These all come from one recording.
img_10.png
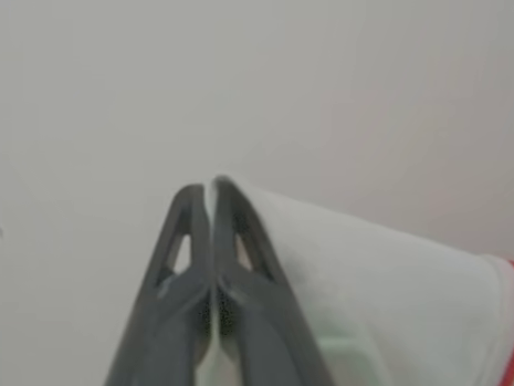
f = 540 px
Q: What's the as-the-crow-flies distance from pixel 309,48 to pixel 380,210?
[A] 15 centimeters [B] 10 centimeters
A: [B]
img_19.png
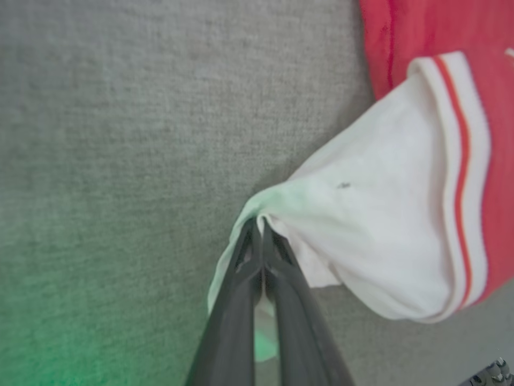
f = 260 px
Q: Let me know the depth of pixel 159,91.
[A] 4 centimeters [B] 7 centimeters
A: [B]
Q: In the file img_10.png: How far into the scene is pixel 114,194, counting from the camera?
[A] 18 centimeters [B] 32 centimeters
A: [B]
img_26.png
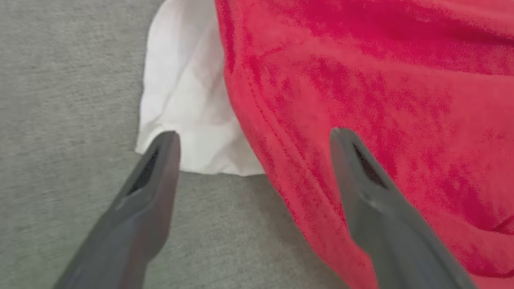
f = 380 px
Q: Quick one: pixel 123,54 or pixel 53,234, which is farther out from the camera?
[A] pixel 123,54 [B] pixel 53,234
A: [A]
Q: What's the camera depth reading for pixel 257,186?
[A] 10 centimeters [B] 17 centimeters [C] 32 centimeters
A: [B]
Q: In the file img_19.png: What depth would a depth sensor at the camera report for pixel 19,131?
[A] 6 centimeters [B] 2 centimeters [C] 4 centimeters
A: [A]
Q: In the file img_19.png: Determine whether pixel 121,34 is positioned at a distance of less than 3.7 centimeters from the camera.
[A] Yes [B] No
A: [B]
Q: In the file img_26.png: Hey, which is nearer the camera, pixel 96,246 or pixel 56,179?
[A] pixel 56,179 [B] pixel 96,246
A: [B]
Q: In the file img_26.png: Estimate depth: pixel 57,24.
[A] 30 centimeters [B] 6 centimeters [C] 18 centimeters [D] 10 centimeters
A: [C]
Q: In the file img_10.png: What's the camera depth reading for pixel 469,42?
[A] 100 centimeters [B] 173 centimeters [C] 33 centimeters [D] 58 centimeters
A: [C]
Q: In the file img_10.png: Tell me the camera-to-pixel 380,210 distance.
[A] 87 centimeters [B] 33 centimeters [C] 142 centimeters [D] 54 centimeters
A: [B]
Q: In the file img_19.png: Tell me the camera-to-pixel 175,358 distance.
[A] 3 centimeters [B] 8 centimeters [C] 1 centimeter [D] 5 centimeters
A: [B]
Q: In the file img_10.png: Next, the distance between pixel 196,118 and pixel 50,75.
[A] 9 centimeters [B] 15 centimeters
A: [A]
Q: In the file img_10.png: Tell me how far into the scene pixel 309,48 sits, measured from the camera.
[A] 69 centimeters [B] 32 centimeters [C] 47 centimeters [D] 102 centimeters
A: [B]
